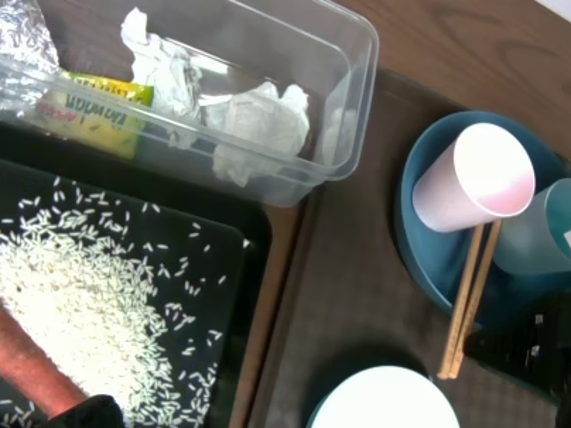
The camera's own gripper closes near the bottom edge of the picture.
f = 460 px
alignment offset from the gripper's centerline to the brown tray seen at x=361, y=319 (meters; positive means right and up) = 0.02, -0.14
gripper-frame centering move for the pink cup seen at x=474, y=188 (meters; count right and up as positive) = 0.10, -0.04
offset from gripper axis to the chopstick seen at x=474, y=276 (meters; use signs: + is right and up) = 0.12, -0.12
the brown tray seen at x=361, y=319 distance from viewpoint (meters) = 0.38
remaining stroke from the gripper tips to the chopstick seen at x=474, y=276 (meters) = 0.28
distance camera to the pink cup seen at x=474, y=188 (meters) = 0.35
